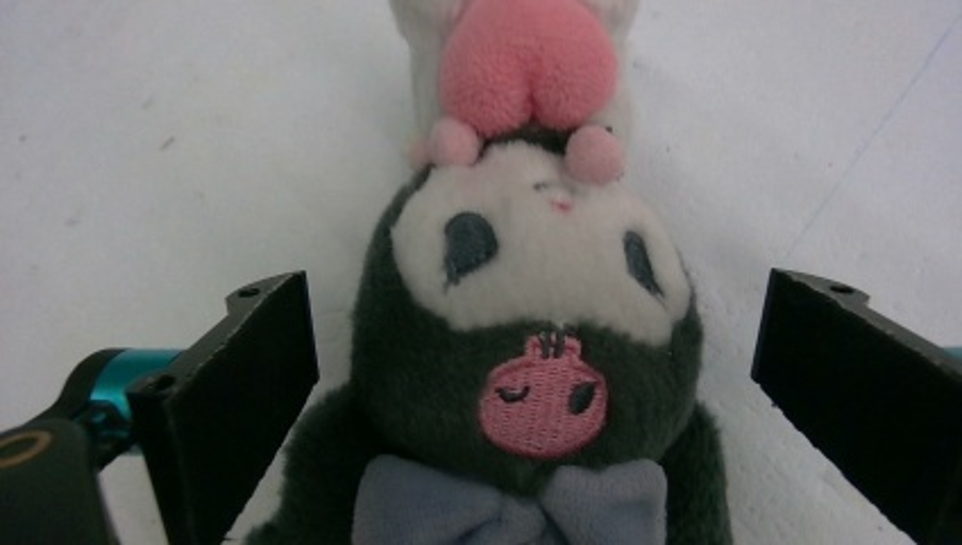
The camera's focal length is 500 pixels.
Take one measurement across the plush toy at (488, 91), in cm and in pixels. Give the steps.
True size ≈ 3.7 cm
Opposite edges: (414, 91), (625, 91)
Size in pixels = 625 − 414 = 211 px
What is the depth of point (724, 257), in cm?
11.7
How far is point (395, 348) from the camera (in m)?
0.071
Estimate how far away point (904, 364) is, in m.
0.064
